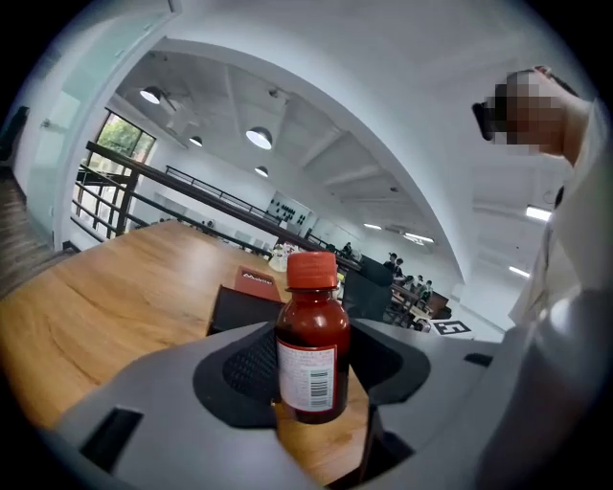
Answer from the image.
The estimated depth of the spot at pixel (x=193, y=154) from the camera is 4352 millimetres.
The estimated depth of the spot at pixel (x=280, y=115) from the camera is 2863 millimetres.
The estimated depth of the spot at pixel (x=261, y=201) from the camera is 6069 millimetres.
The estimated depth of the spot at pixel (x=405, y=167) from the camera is 1263 millimetres.
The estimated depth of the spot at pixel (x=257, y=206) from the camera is 6034 millimetres.
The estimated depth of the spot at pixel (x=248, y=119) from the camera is 3260 millimetres.
